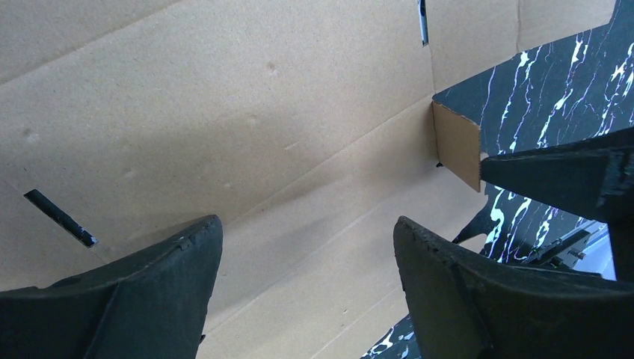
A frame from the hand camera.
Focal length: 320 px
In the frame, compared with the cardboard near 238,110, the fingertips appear lower.
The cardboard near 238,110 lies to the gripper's left.
